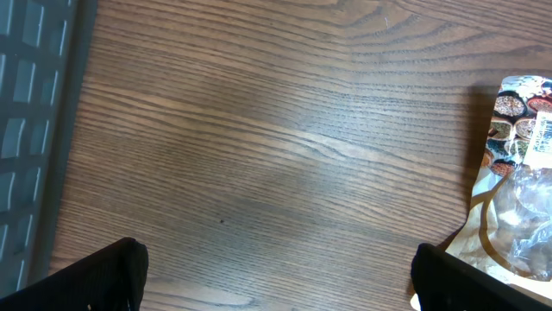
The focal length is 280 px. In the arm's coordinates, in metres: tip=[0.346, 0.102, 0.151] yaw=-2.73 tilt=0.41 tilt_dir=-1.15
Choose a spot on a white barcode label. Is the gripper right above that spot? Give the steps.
White barcode label: at (537, 159)
Going straight down, the gripper lands at: (276, 185)
Offset right in the picture ~ 0.191 m
Offset up in the picture ~ 0.029 m
Picture right, in the arm's axes = (cos(yaw), sin(yaw)) = (cos(-2.73), sin(-2.73)) = (-0.916, -0.400)
Picture up, in the arm's axes = (-sin(yaw), cos(yaw)) = (0.400, -0.916)
Move = offset right * picture right + offset up * picture up = 0.191 * (-0.916, -0.400) + 0.029 * (0.400, -0.916) = (-0.163, -0.103) m
Goal = tip + move = (0.346, 0.102) + (-0.163, -0.103) = (0.183, -0.001) m
Distance to move = sqrt((-0.163)**2 + (-0.103)**2) = 0.193 m
Lined up (within 0.02 m)? 0.193 >= 0.02, so no
